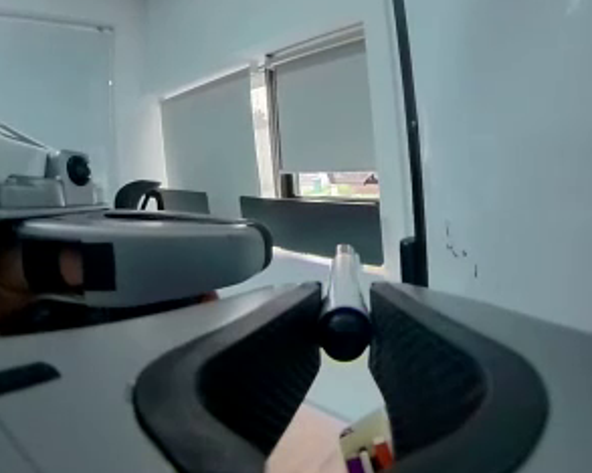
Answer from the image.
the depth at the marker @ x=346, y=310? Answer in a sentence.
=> The depth of the marker @ x=346, y=310 is 10.5 cm.
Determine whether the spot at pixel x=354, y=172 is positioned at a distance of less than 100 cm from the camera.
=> no
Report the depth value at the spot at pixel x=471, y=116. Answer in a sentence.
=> Measured from the camera, the spot at pixel x=471, y=116 is 16.2 cm away.
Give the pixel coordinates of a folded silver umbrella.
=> I can't see the folded silver umbrella here.
